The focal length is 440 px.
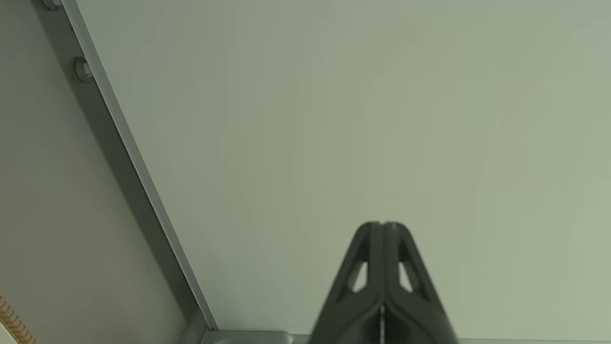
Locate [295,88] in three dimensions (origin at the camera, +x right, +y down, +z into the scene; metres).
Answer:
(-0.011, -0.110, 0.600)

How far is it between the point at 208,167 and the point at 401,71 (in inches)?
12.78

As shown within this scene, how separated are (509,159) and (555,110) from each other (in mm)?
88

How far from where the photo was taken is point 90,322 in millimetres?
696

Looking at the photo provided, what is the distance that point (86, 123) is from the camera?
0.726 metres

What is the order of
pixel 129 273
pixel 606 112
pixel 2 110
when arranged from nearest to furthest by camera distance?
pixel 606 112
pixel 2 110
pixel 129 273

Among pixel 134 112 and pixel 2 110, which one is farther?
pixel 134 112

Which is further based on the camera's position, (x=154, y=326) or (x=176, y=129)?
(x=154, y=326)

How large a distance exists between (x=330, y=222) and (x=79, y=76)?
0.437 metres

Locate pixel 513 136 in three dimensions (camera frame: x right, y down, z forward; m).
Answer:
(0.280, -0.050, 0.561)

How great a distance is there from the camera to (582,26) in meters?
0.473

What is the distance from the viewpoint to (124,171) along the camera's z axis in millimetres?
802

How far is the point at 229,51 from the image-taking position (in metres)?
0.592

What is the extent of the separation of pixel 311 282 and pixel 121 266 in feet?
1.063

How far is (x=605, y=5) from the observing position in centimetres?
45.7

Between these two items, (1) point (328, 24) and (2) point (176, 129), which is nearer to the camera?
(1) point (328, 24)

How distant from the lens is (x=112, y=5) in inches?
23.45

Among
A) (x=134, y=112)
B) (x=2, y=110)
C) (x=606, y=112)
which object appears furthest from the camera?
(x=134, y=112)

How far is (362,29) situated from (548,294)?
0.535 metres

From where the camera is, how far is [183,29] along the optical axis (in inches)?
23.27

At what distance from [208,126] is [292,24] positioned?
195 millimetres

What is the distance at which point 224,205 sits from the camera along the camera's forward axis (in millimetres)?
728

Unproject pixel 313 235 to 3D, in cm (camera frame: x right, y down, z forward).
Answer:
(1.5, 10.5, 72.5)
